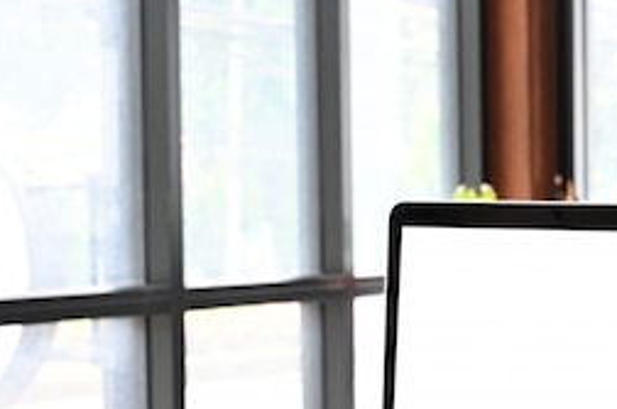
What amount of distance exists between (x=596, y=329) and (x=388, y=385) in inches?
7.9

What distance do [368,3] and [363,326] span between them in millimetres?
874

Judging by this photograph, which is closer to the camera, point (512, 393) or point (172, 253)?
point (512, 393)

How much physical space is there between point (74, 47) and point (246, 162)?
29.7 inches

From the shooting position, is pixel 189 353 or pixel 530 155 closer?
pixel 189 353

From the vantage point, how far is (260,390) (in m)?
5.54

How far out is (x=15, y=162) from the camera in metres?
4.63

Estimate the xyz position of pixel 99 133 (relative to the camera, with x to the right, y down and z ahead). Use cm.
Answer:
(-46, -16, 493)

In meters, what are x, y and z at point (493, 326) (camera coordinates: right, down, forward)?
(0.15, 0.10, 1.84)

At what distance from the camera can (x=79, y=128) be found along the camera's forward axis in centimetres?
487

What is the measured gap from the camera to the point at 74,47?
486 centimetres

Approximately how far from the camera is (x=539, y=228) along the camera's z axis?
1824 millimetres

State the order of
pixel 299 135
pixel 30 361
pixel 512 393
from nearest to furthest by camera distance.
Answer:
1. pixel 512 393
2. pixel 30 361
3. pixel 299 135

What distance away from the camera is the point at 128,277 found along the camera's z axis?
500 cm

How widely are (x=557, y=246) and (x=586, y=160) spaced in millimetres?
4921

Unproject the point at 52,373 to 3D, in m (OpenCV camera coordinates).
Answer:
(-0.55, 0.36, 4.74)

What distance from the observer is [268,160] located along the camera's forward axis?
219 inches

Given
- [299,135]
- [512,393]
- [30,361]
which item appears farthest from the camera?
[299,135]

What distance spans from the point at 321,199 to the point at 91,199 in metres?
0.98

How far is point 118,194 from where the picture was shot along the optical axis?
16.4 feet

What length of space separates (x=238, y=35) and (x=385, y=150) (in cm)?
80

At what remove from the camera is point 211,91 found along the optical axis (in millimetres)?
5313

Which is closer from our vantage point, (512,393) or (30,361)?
(512,393)
